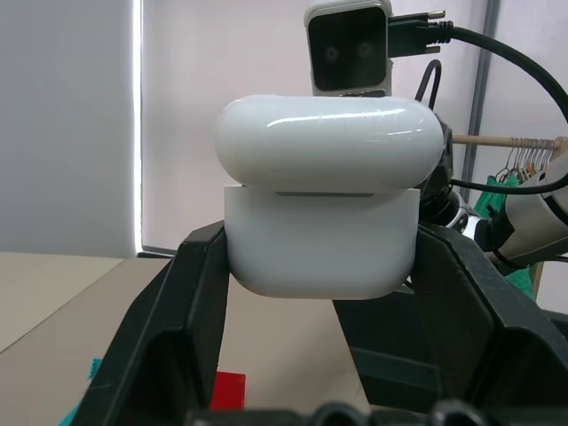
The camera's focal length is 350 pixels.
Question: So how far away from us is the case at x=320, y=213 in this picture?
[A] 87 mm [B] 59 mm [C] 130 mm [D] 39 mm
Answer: A

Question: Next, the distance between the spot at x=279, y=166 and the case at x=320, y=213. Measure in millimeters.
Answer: 19 mm

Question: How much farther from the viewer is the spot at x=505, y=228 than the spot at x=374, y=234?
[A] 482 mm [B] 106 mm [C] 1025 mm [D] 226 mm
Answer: D

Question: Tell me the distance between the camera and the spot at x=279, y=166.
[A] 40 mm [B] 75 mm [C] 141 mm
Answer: B

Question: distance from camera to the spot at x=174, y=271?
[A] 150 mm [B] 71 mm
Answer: B

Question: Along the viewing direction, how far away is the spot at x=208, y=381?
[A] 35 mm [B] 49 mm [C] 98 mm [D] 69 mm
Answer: D

